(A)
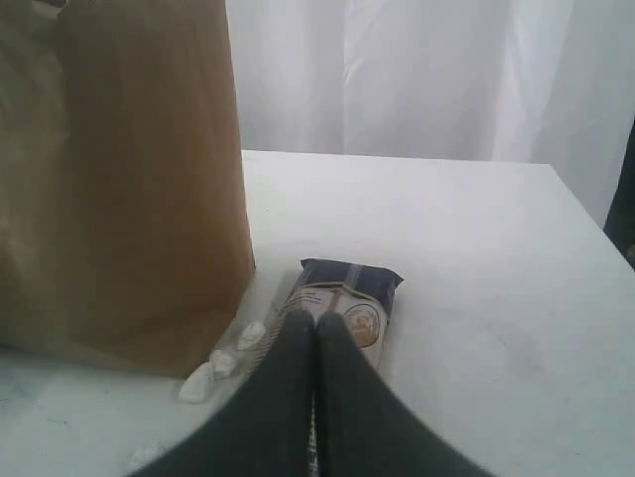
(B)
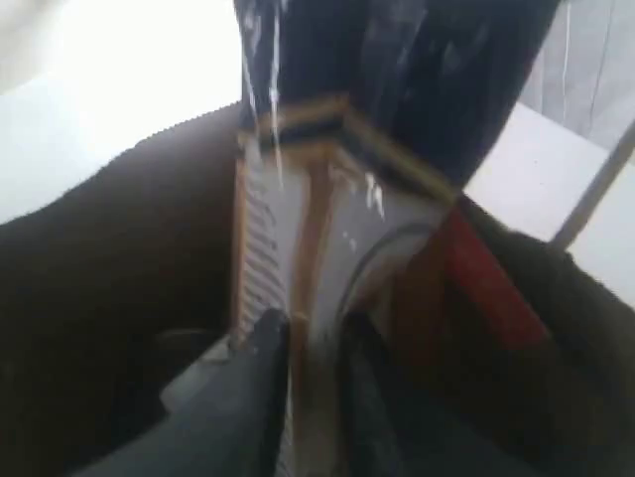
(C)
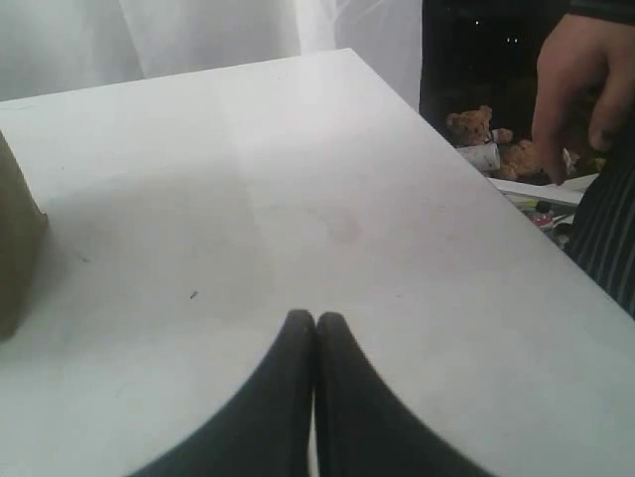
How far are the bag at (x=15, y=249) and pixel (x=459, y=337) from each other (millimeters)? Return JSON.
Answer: {"value_mm": 308}
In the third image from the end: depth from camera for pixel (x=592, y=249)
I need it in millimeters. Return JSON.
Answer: {"value_mm": 509}
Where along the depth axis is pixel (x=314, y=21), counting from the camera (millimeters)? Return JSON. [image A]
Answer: {"value_mm": 725}
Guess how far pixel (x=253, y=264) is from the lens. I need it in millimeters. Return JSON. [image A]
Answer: {"value_mm": 465}
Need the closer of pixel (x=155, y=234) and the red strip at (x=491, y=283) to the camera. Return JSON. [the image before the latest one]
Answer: {"value": "red strip at (x=491, y=283)"}
